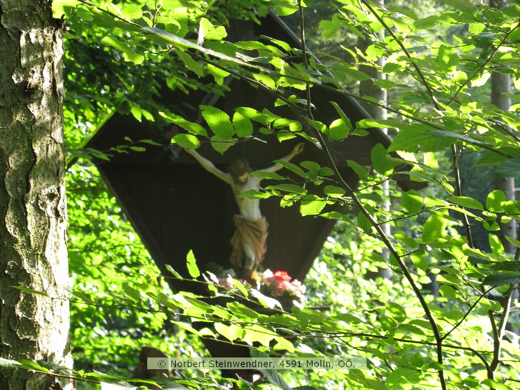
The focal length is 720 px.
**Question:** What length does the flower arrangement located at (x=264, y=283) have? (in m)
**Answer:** 0.41

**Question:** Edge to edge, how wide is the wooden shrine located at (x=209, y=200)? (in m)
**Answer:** 1.31

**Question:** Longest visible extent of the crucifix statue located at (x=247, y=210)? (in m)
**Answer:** 0.56

